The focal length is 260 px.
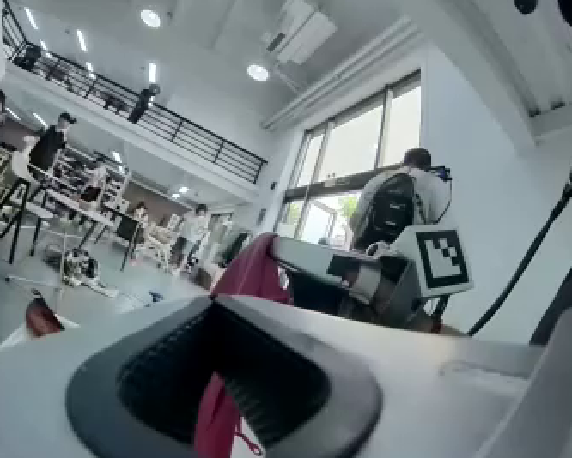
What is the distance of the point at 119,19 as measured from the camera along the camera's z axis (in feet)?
13.010

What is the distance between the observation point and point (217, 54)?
5361 mm

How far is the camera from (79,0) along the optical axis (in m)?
3.241

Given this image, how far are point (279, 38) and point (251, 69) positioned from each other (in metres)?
1.286

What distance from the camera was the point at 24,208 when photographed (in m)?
1.259

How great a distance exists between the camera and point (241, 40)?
4.834 metres

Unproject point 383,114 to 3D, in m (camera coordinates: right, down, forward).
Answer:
(1.707, -1.813, 4.136)

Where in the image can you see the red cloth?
(248, 270)

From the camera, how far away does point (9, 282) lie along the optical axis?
1.071 meters

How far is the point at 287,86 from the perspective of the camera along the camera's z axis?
604.4cm

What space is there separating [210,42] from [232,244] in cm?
498.1

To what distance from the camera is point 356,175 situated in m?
4.308

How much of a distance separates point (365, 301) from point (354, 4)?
5.129 meters

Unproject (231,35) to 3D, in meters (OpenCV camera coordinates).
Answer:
(-1.005, -4.322, 4.719)

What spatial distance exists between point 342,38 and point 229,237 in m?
4.886

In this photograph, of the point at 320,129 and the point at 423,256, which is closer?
the point at 423,256

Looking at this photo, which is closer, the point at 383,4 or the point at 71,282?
the point at 71,282

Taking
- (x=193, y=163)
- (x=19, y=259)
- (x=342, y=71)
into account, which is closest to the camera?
(x=19, y=259)
